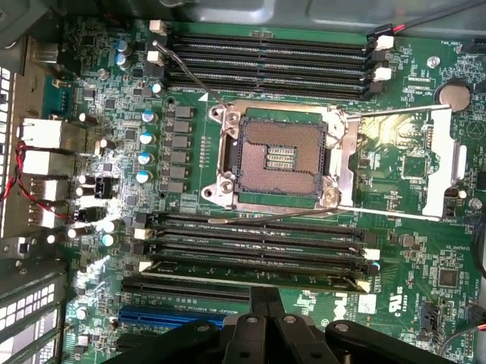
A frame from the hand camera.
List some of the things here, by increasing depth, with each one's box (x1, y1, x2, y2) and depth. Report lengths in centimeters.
- silver metal screw: [335, 324, 349, 332]; 9.7 cm
- silver cylindrical capacitor: [75, 187, 95, 197]; 19.8 cm
- silver cylindrical capacitor: [68, 227, 91, 239]; 19.8 cm
- silver cylindrical capacitor: [77, 175, 96, 185]; 19.9 cm
- silver metal screw: [469, 198, 483, 211]; 19.9 cm
- black PCIe slot: [122, 276, 249, 303]; 19.9 cm
- silver cylindrical capacitor: [99, 139, 116, 150]; 20.0 cm
- blue PCIe slot: [118, 305, 226, 328]; 20.0 cm
- silver cylindrical capacitor: [137, 152, 154, 165]; 20.1 cm
- silver cylindrical capacitor: [78, 113, 98, 127]; 20.2 cm
- silver metal screw: [427, 56, 440, 68]; 20.2 cm
- silver cylindrical capacitor: [115, 39, 132, 57]; 20.3 cm
- silver cylindrical capacitor: [115, 54, 131, 71]; 20.3 cm
- black PCIe slot: [163, 231, 362, 253]; 20.4 cm
- black PCIe slot: [172, 34, 365, 57]; 20.5 cm
- black PCIe slot: [175, 48, 365, 71]; 20.5 cm
- green computer motherboard: [43, 18, 486, 363]; 20.8 cm

